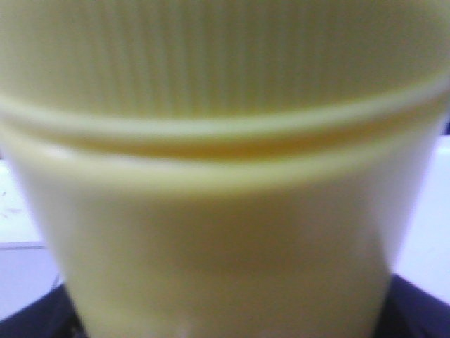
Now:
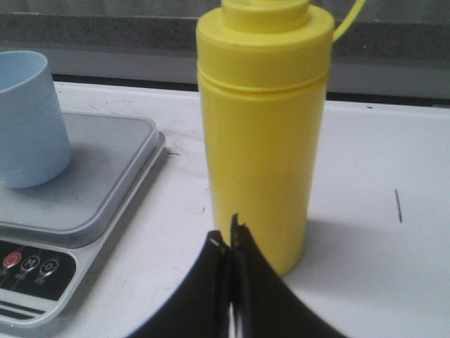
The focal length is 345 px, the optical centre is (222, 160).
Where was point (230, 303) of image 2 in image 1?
on the gripper
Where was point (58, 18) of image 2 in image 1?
out of view
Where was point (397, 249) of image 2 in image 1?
out of view
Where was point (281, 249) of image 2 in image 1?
out of view
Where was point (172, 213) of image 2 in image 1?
out of view
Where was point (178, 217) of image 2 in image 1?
out of view
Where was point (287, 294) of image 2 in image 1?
on the gripper
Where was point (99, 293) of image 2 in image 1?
out of view
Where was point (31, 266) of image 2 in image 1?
out of view
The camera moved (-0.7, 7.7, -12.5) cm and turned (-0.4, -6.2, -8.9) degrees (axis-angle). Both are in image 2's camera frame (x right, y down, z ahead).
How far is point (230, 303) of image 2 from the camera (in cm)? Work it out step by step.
Same point in image 1: it moves with the camera, so can't triangulate
Depth ≈ 9.4 cm
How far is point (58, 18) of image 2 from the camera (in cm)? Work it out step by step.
Same point in image 1: out of view, so can't triangulate
Depth ≈ 43.2 cm
